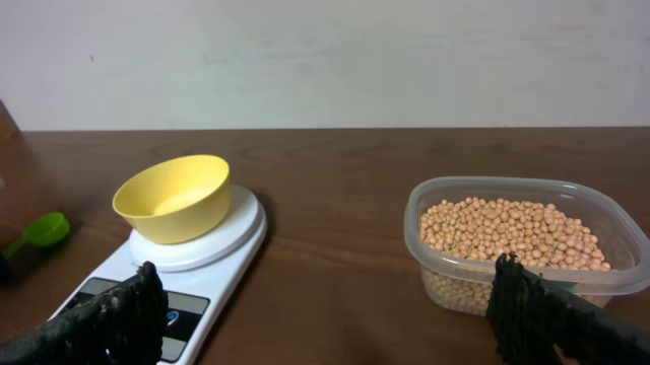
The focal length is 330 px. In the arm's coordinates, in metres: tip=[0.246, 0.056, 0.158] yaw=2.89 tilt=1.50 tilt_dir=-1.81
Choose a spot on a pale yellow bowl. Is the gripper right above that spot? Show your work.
Pale yellow bowl: at (173, 201)
Going straight down, the gripper lands: below the image
Gap right in the image ≈ -0.190 m
Gap up in the image ≈ 0.255 m
Image right, in the arm's axes = (cos(yaw), sin(yaw)) = (cos(2.89), sin(2.89)) = (-0.969, 0.249)
Image up, in the arm's axes = (-sin(yaw), cos(yaw)) = (-0.249, -0.969)
Move = gap right · image right + gap up · image up = -0.190 · (-0.969, 0.249) + 0.255 · (-0.249, -0.969) = (0.121, -0.294) m
Goal = tip + move = (0.246, 0.056) + (0.121, -0.294) = (0.367, -0.238) m
Length of the move = √(0.121² + (-0.294)²) = 0.318 m
Lined up (within 0.02 m)? 0.318 ≥ 0.02, so no
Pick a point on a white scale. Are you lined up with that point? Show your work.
White scale: at (201, 264)
Going straight down, the gripper lands: below the image
Gap right in the image ≈ -0.132 m
Gap up in the image ≈ 0.163 m
Image right, in the arm's axes = (cos(yaw), sin(yaw)) = (cos(2.89), sin(2.89)) = (-0.969, 0.249)
Image up, in the arm's axes = (-sin(yaw), cos(yaw)) = (-0.249, -0.969)
Move = gap right · image right + gap up · image up = -0.132 · (-0.969, 0.249) + 0.163 · (-0.249, -0.969) = (0.087, -0.191) m
Goal = tip + move = (0.246, 0.056) + (0.087, -0.191) = (0.333, -0.135) m
Length of the move = √(0.087² + (-0.191)²) = 0.210 m
Lined up (within 0.02 m)? 0.210 ≥ 0.02, so no
